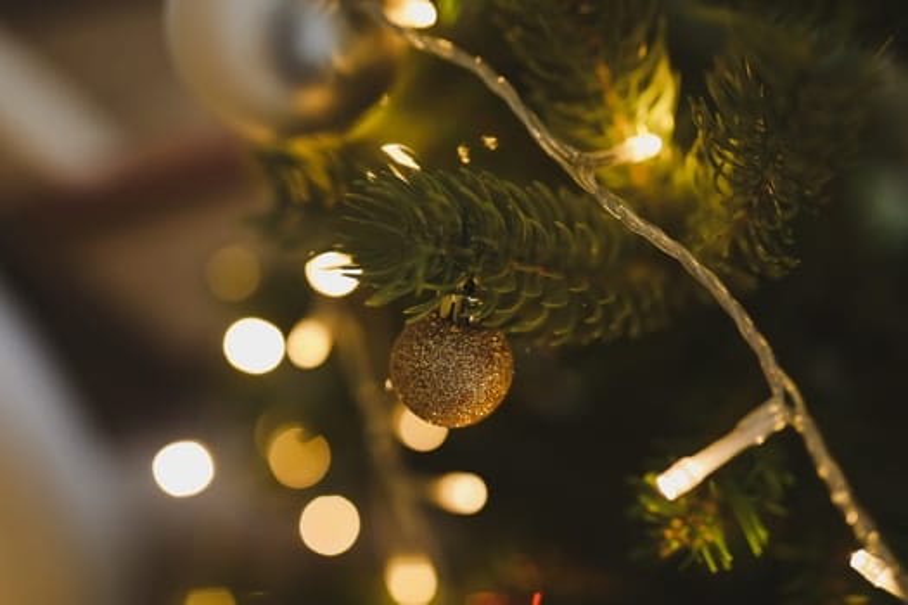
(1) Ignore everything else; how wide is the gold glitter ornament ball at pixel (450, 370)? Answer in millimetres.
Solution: My estimate is 28 mm.
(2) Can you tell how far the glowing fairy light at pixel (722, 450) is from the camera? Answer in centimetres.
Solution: Approximately 33.7 cm.
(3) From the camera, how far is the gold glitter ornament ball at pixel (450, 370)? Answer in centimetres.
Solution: It's roughly 33.6 cm from the lens.
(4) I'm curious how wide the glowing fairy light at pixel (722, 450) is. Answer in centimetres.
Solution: My estimate is 0.5 cm.
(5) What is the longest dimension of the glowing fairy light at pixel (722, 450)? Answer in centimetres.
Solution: Best guess, 3.5 cm.
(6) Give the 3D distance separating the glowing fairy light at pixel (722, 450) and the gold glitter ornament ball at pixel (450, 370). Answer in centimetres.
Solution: 6.7 cm or so.
